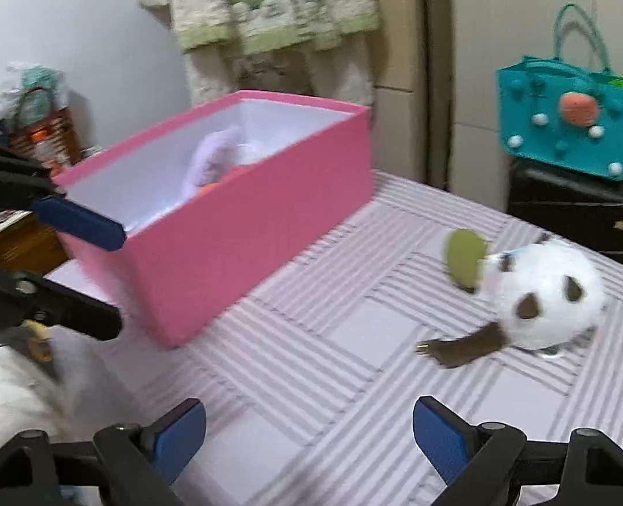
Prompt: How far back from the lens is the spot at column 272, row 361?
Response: 0.312 m

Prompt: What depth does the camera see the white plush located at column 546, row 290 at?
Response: 0.251 m

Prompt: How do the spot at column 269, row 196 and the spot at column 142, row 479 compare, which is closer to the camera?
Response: the spot at column 142, row 479

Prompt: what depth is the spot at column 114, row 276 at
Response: 0.319 m

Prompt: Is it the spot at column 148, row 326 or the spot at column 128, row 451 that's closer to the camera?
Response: the spot at column 128, row 451

